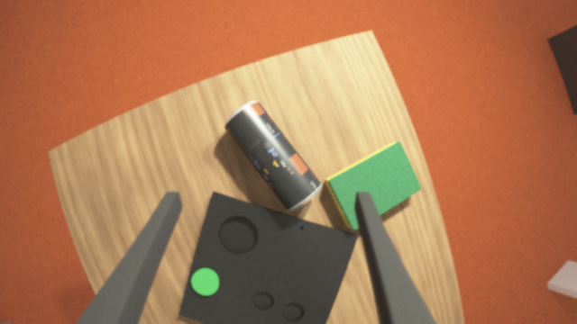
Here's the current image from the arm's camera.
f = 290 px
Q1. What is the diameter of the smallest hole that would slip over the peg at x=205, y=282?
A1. 0.035 meters

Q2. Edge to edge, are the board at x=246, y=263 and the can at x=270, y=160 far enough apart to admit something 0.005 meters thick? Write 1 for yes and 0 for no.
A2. 1

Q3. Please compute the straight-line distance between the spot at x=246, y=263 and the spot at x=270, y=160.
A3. 0.138 meters

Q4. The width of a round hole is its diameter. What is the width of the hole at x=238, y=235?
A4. 0.050 meters

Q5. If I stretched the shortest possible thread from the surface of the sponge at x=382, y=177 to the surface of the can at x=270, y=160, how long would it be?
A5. 0.010 meters

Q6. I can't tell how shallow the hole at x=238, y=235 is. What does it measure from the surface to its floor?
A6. 0.010 meters

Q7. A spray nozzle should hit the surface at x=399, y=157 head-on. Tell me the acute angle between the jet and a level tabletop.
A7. 90°

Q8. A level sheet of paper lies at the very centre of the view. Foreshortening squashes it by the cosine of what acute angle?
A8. 7°

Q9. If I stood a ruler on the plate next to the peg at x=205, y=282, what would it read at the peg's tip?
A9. 0.007 meters

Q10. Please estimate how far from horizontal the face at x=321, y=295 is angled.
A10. 0°

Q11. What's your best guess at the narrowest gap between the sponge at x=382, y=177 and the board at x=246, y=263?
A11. 0.006 meters

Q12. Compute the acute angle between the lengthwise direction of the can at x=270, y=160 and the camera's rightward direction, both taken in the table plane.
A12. 52°

